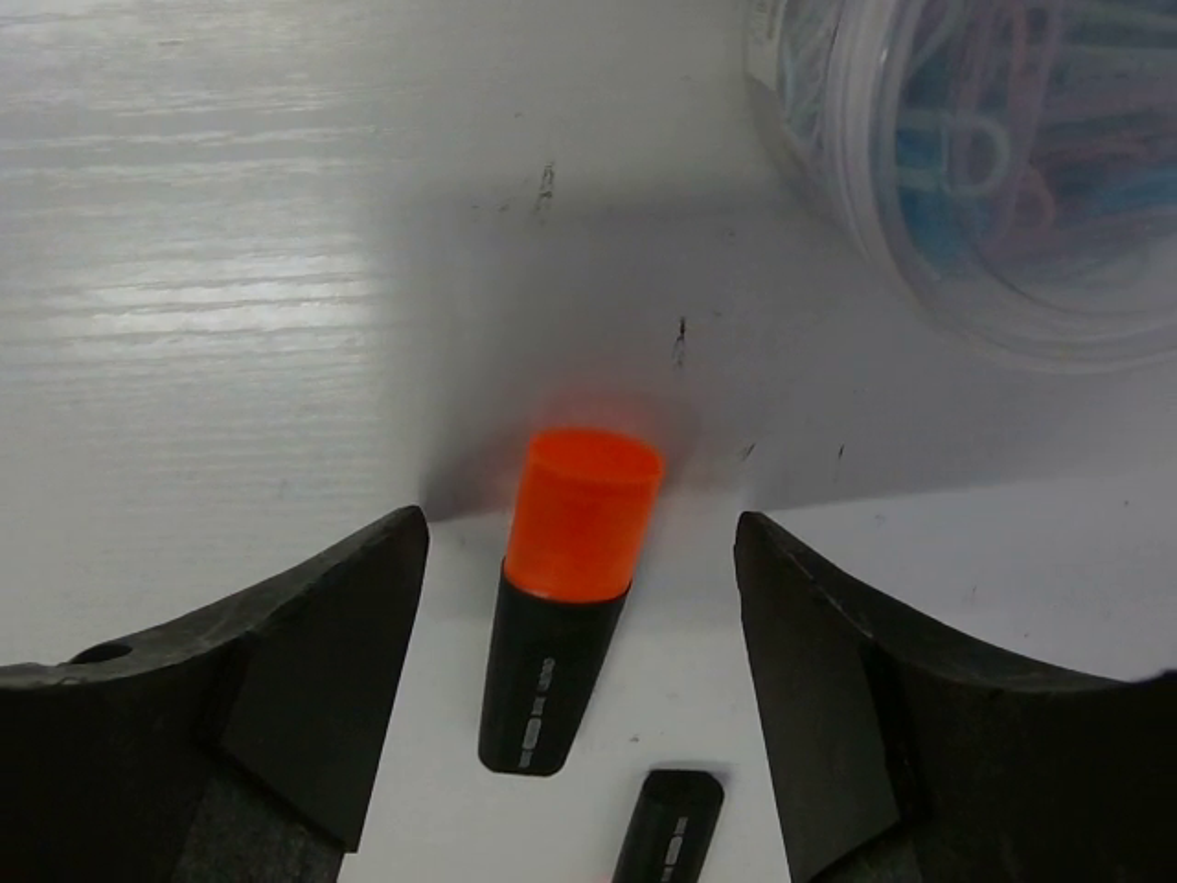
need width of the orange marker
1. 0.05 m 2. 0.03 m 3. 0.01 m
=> 2.
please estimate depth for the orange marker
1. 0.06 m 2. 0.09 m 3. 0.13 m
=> 3.
